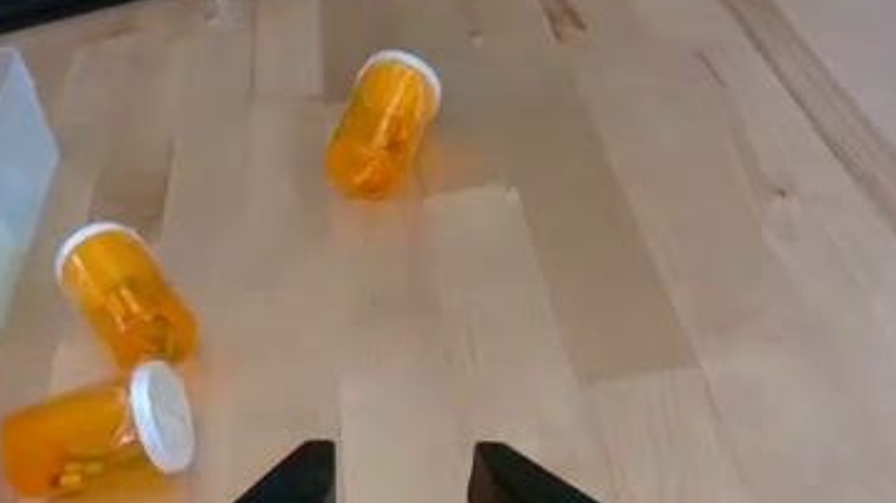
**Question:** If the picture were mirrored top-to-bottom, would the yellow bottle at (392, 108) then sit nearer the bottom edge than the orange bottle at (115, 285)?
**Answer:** yes

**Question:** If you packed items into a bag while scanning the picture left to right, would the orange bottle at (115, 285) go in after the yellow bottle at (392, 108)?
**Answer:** no

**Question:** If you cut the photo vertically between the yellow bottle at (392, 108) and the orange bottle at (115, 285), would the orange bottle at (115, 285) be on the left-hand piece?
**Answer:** yes

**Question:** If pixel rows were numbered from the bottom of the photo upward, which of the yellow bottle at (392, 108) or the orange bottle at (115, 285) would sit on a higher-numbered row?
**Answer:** the yellow bottle

